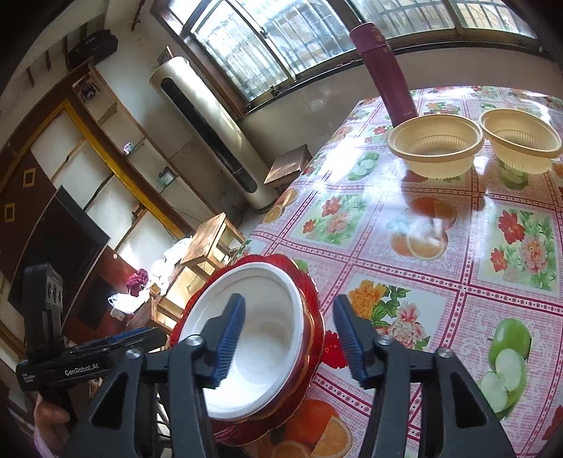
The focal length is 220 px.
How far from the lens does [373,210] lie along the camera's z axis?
0.262 m

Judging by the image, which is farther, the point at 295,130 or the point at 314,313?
the point at 295,130

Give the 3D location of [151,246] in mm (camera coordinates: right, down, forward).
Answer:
(-1248, 40, 1712)

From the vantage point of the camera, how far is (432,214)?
0.205 meters

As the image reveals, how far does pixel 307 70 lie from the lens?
3.913 feet

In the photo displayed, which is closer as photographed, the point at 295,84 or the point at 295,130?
the point at 295,84

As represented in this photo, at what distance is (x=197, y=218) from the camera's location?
6.376 feet

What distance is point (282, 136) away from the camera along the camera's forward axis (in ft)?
5.711

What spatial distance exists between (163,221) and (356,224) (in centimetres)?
189.2

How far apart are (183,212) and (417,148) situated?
1.948m

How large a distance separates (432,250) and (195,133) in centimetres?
193.1

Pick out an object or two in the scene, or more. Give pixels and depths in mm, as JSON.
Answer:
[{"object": "bowl", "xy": [260, 338], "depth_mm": 211}, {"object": "red plates", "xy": [310, 299], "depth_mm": 164}, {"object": "flowered tablecloth", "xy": [405, 254], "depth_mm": 197}, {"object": "tall maroon bottle", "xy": [385, 70], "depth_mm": 270}]

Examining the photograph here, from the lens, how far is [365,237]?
24.2 centimetres

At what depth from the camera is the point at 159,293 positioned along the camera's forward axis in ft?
4.695

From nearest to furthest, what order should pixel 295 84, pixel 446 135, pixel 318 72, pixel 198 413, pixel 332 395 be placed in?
pixel 198 413, pixel 332 395, pixel 446 135, pixel 318 72, pixel 295 84

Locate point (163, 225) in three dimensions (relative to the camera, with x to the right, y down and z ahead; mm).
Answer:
(-1145, -155, 1762)

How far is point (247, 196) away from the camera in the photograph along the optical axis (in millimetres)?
2015

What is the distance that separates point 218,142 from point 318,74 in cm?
97.7
